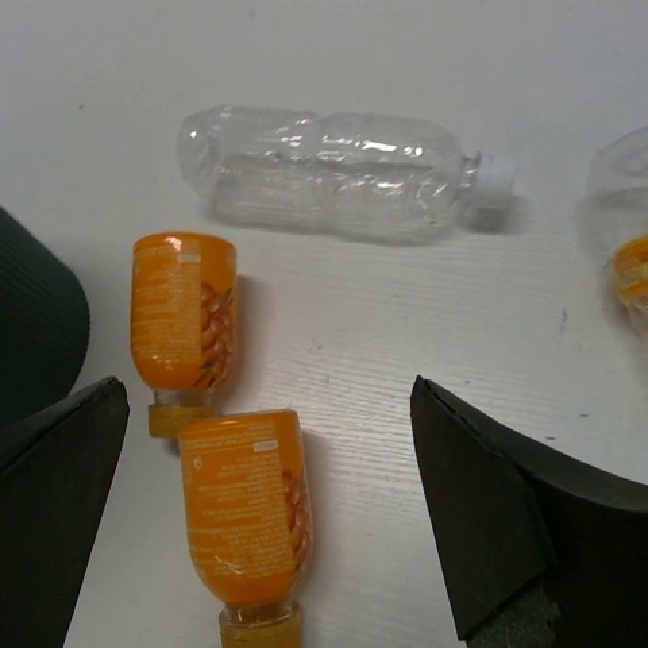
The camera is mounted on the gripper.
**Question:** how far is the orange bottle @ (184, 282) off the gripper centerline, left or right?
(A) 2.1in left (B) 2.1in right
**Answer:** A

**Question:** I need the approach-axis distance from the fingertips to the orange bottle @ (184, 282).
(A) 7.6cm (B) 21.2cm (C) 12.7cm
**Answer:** C

